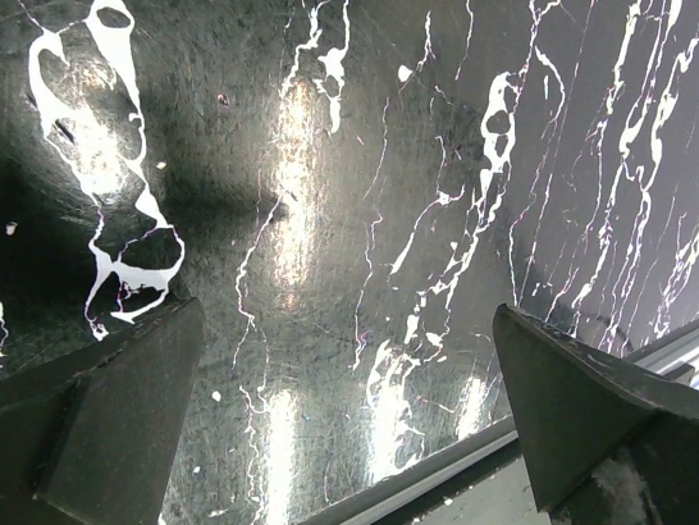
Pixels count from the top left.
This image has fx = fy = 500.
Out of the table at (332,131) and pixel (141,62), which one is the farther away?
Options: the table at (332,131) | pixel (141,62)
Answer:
the table at (332,131)
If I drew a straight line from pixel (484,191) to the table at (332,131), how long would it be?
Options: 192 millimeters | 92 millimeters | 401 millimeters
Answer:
92 millimeters
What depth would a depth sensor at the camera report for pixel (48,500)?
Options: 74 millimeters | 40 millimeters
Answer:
74 millimeters
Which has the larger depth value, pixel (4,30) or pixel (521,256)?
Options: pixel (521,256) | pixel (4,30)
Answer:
pixel (521,256)
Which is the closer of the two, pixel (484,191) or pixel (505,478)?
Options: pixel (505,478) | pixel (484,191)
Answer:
pixel (484,191)
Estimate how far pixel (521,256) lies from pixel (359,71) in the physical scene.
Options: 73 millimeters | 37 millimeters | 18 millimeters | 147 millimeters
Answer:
147 millimeters
